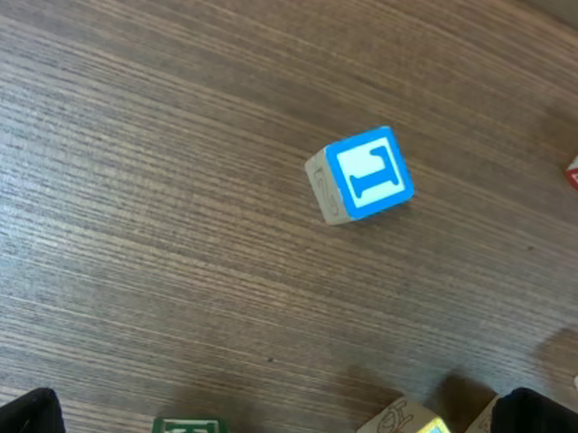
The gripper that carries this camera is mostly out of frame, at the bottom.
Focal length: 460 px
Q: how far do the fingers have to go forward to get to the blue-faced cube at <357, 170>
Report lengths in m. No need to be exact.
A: 0.11 m in the pointing direction.
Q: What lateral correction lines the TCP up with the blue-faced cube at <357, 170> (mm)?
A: Just about 28 mm to the right.
